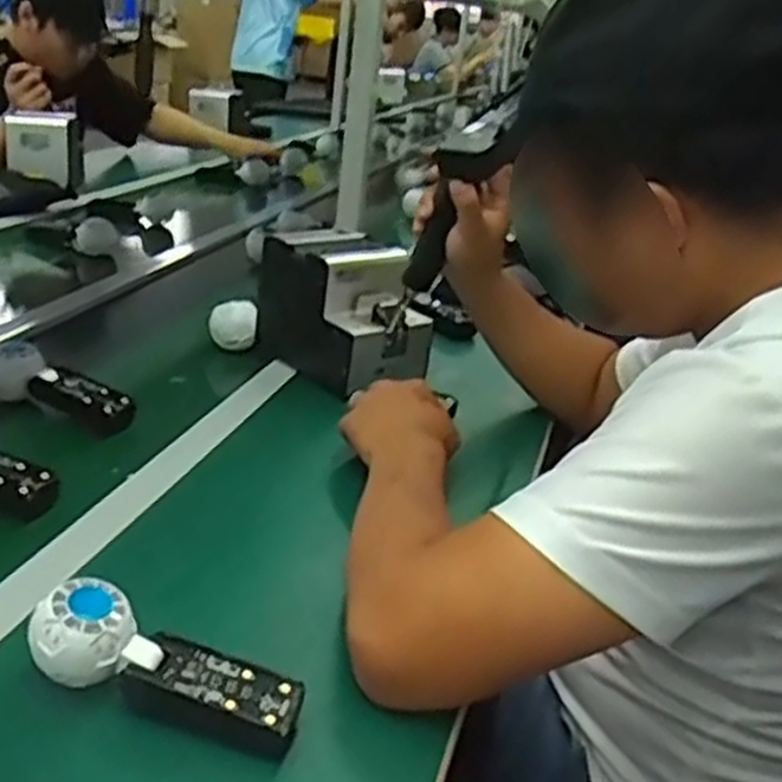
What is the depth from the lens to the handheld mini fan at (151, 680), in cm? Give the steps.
Edges: (31, 614), (299, 715)
True size parallel to the image plane ~ 17.6 cm
Size in the image = sqrt((299 - 31)**2 + (715 - 614)**2) = 286 px
Focal length ~ 920 px
Distance = focal length * true size / size in the image = 920 * 17.6 / 286 = 56.6 cm
